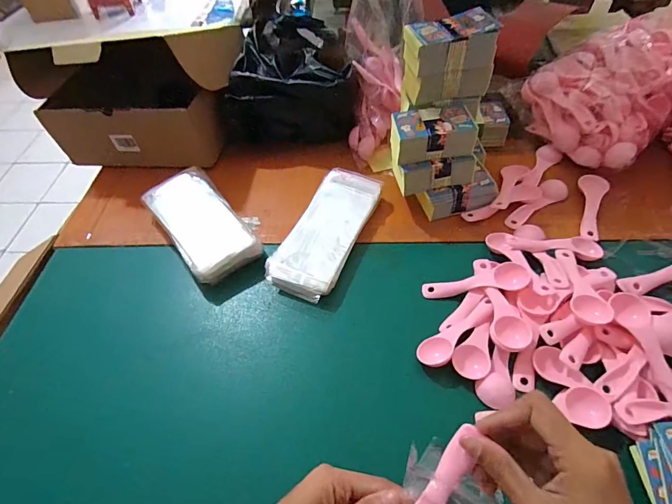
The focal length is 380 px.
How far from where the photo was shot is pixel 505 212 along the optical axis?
1.660ft

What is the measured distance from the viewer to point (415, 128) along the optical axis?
0.466 meters

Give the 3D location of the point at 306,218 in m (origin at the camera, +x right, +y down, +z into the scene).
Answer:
(-0.040, -0.044, 0.505)

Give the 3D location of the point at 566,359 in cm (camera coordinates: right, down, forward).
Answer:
(22.0, 10.3, 36.8)

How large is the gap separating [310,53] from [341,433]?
0.516 m

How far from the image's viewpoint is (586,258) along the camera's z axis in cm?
45.6

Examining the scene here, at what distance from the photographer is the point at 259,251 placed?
483 mm

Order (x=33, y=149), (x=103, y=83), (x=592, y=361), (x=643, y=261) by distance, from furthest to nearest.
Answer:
(x=33, y=149) → (x=103, y=83) → (x=643, y=261) → (x=592, y=361)

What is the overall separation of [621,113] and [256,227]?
0.524m

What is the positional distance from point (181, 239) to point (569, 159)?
0.560 metres

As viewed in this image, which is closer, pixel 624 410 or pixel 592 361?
pixel 624 410

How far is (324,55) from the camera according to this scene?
0.735 metres

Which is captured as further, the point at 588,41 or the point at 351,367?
the point at 588,41

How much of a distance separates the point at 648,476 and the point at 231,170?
0.598 m

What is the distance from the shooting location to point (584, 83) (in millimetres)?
549

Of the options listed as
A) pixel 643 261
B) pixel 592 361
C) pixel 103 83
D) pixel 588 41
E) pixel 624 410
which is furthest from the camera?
pixel 588 41

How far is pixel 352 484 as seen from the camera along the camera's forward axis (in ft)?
0.845

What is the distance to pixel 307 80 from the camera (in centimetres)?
54.9

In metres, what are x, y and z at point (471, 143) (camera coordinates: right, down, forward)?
(0.163, -0.131, 0.467)

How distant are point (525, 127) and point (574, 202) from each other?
0.157 meters

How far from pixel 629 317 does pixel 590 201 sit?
0.620ft

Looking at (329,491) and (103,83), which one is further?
(103,83)

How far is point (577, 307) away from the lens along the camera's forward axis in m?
0.390
